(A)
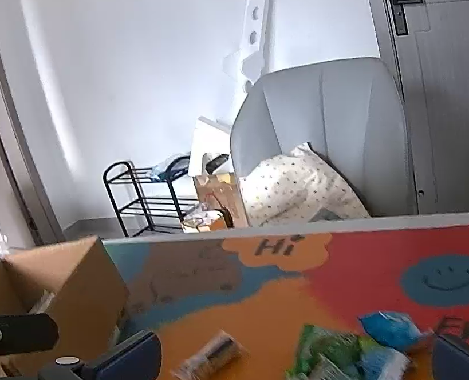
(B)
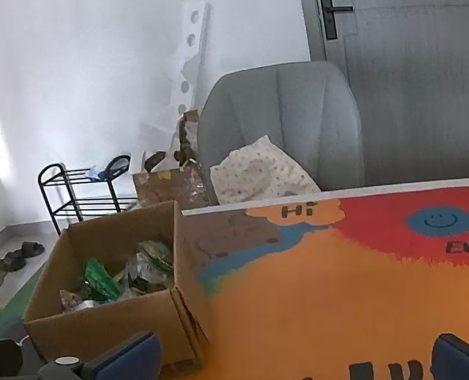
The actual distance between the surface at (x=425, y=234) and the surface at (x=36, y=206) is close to 2.76 m.
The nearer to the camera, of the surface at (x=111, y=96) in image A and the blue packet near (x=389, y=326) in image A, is the blue packet near (x=389, y=326) in image A.
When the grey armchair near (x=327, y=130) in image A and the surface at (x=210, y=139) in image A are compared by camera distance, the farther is the surface at (x=210, y=139) in image A.
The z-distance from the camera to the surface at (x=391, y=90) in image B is 1.94 m.
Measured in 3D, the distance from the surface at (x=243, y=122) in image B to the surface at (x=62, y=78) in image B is 1.56 m.
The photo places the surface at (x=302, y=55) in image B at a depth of 1.98 m.
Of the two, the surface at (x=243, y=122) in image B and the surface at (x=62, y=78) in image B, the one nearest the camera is the surface at (x=243, y=122) in image B.
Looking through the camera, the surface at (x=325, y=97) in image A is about 1.07 m away.
